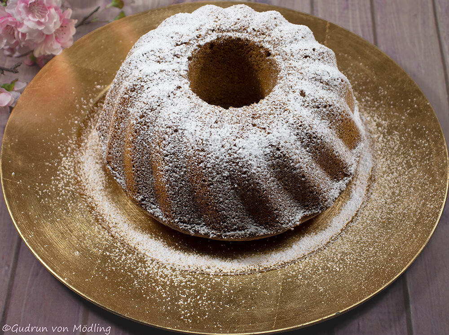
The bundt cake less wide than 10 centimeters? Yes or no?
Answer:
no
